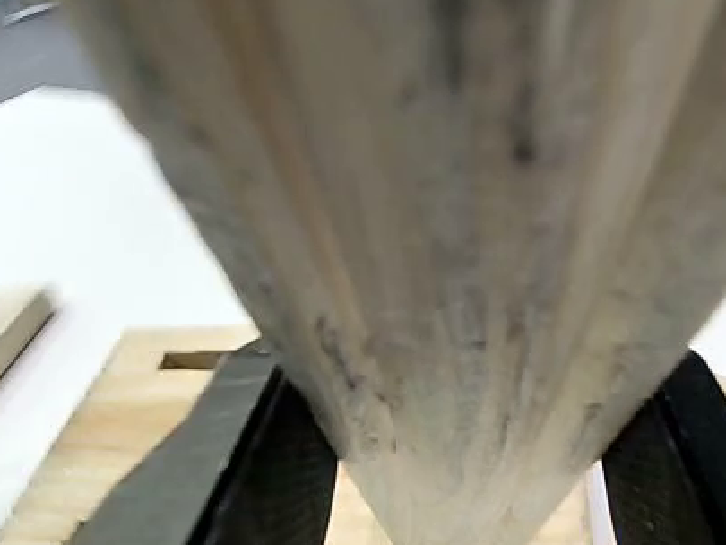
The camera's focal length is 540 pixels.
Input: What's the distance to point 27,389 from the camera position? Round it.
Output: 14 in.
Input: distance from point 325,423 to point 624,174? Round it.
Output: approx 2 in
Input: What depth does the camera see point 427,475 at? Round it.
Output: I'd say 3 in.
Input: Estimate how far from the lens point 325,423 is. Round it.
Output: Looks like 3 in.
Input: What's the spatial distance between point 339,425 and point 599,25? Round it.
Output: About 2 in, straight-line.
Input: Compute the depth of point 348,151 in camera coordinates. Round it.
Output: It's roughly 2 in from the lens.
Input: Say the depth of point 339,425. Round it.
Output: The depth is 3 in.
